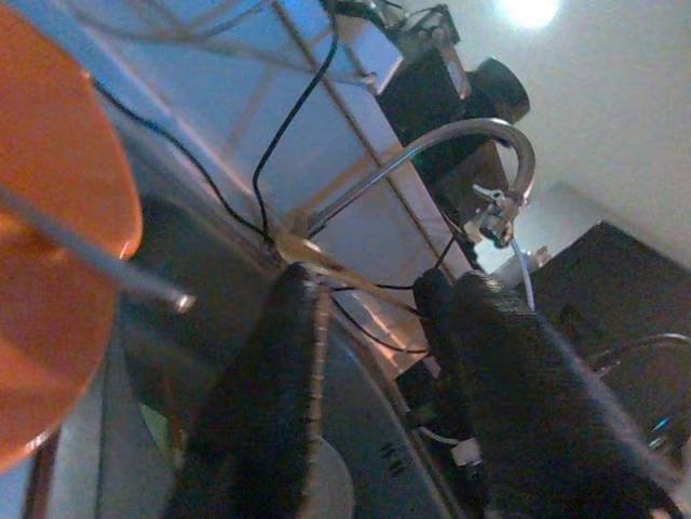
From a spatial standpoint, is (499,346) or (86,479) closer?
(499,346)

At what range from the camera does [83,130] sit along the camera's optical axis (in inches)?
8.02

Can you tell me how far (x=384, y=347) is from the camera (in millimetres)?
698

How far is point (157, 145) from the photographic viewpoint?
1.470ft

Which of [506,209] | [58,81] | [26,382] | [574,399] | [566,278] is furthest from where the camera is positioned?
[566,278]

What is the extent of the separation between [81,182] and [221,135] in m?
0.355

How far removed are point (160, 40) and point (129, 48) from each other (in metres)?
0.031

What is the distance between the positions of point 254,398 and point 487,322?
4.4 cm

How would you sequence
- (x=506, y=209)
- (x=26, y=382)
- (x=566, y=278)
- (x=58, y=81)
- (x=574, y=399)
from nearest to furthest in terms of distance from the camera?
(x=574, y=399) < (x=26, y=382) < (x=58, y=81) < (x=506, y=209) < (x=566, y=278)

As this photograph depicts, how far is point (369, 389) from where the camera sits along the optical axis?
0.595 meters

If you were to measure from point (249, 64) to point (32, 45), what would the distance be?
29.8 centimetres

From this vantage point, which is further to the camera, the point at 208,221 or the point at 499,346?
the point at 208,221

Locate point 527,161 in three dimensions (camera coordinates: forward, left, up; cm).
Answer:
(42.4, -17.3, 9.8)

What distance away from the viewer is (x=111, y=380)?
0.196 metres

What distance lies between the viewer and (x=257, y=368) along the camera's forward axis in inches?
2.69

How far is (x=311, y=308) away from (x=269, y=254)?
1.595 ft

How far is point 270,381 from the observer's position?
2.60 inches

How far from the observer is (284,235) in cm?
56.3

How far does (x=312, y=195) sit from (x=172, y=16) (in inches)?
10.41

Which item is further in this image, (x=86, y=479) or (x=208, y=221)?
(x=208, y=221)

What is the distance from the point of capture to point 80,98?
0.687 ft

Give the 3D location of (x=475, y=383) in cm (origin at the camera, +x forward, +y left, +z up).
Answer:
(7.8, -2.2, -2.1)

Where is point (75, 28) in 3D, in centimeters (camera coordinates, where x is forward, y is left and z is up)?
(40.2, 25.1, 21.5)
